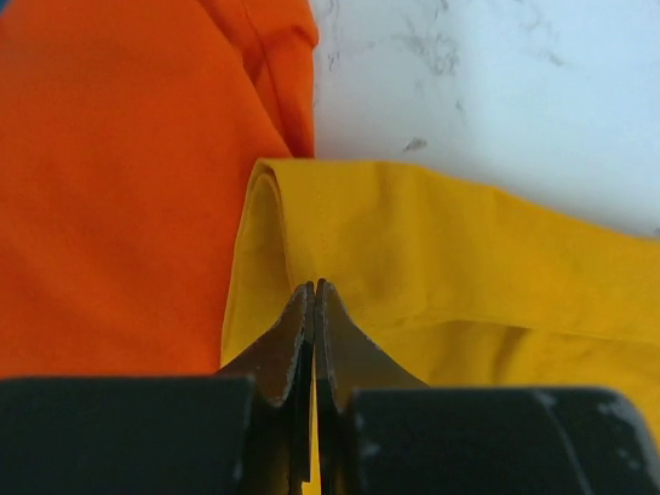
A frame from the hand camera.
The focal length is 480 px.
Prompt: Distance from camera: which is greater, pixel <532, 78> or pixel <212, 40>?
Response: pixel <532, 78>

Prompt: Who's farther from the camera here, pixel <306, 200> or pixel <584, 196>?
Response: pixel <584, 196>

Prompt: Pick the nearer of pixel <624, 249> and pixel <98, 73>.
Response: pixel <98, 73>

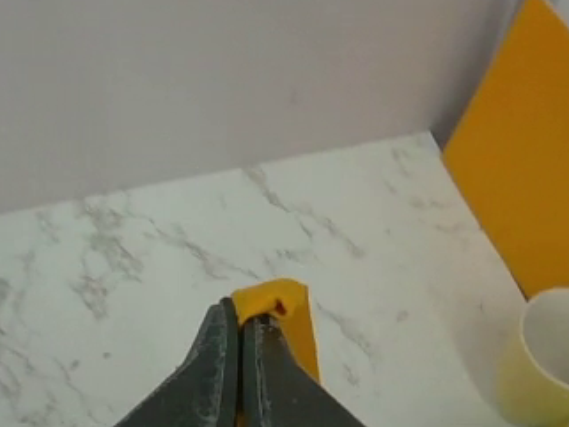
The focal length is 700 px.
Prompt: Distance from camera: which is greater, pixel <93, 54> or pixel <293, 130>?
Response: pixel <293, 130>

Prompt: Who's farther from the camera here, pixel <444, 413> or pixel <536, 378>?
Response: pixel <444, 413>

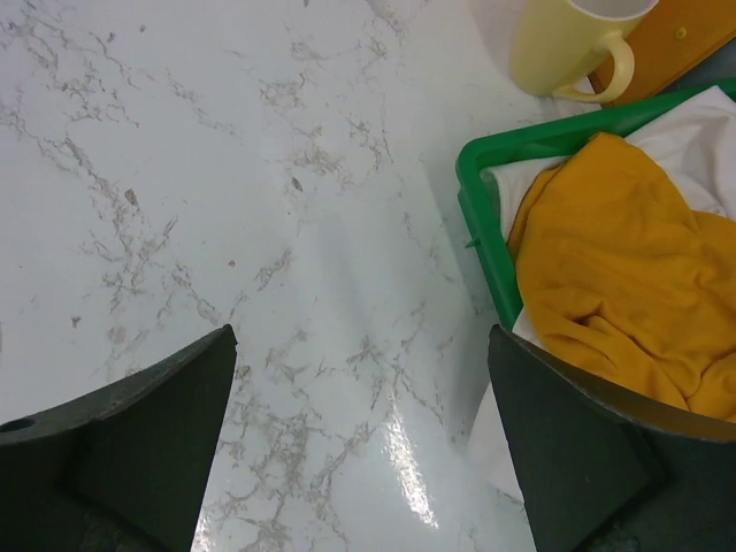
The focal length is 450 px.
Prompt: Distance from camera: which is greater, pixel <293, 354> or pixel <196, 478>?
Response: pixel <293, 354>

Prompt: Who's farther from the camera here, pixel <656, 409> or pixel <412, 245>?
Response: pixel <412, 245>

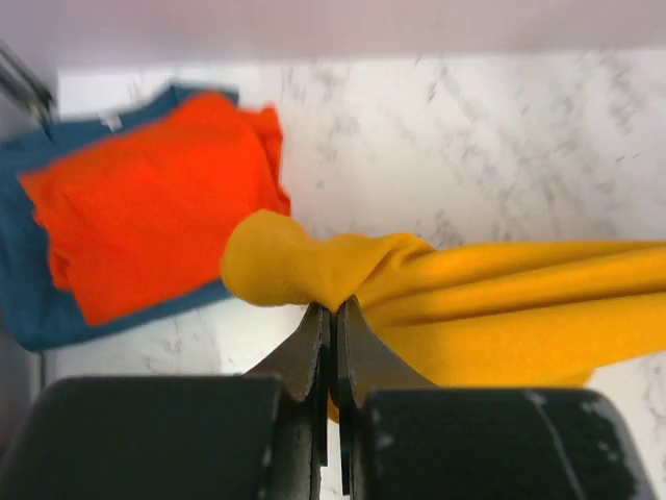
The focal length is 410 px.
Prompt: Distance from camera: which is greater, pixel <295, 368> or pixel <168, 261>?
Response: pixel <168, 261>

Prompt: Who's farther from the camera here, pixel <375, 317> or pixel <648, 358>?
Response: pixel <648, 358>

